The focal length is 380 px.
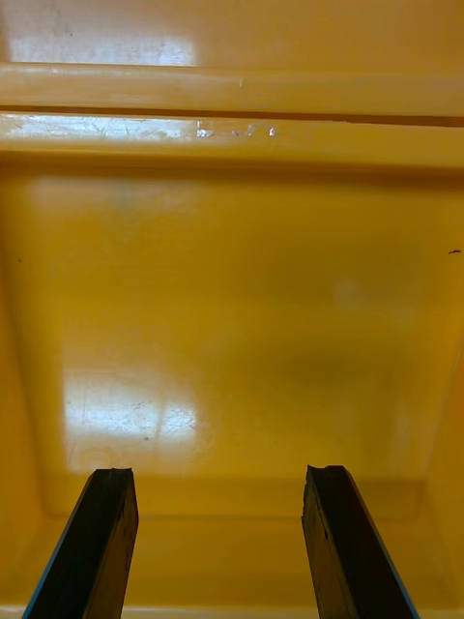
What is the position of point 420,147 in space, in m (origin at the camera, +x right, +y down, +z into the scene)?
(0.081, -0.062, 0.153)

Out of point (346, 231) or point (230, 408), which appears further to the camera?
point (230, 408)

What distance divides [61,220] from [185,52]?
0.115 meters

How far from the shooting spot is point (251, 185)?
0.718ft

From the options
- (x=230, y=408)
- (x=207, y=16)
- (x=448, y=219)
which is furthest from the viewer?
(x=230, y=408)

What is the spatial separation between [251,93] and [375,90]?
48 millimetres

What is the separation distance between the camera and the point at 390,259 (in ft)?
0.770

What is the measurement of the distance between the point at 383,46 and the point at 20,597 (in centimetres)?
40.2

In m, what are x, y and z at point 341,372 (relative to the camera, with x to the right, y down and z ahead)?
(0.082, 0.050, 0.261)

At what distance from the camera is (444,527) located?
27.7 cm

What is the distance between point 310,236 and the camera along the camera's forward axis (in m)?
0.229

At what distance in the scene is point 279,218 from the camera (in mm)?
225

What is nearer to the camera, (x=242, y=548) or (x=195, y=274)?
(x=195, y=274)

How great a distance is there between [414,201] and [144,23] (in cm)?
17.7

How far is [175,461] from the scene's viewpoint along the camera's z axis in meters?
0.285

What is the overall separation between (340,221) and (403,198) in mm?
39

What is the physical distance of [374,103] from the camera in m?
0.147

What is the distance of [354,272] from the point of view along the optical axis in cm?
23.7

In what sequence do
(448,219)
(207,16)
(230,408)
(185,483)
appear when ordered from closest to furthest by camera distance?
1. (207,16)
2. (448,219)
3. (230,408)
4. (185,483)

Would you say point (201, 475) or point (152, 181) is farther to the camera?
point (201, 475)

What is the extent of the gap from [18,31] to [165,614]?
359 millimetres

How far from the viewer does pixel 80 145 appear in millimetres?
153

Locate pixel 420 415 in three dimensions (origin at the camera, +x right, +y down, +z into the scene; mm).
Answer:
(143, 84, 274)
